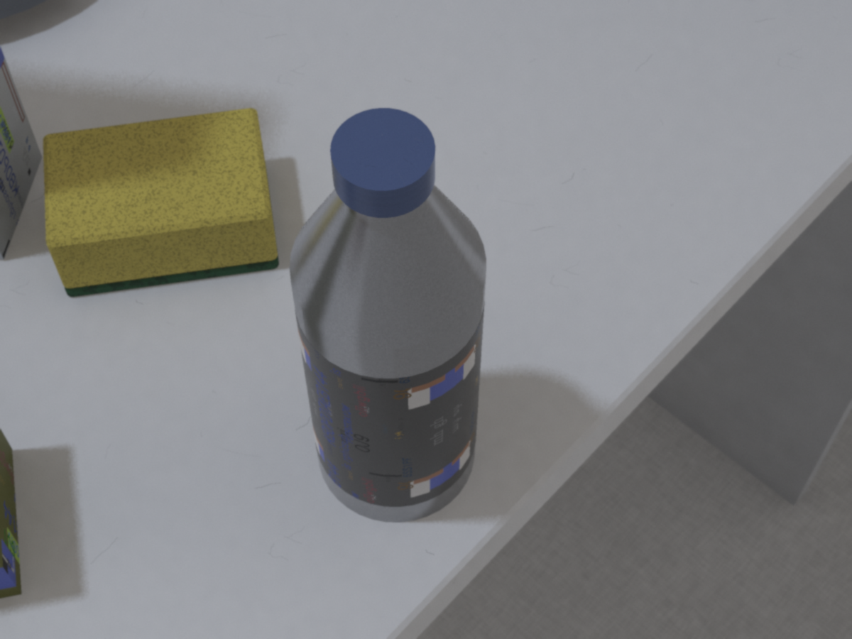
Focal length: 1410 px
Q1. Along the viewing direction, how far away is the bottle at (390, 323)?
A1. It's about 42.9 cm away.

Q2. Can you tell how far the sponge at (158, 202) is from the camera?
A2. The depth is 57.9 cm.

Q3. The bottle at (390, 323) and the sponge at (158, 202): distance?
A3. Estimated: 18.7 cm.

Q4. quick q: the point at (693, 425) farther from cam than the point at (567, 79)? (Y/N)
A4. Y

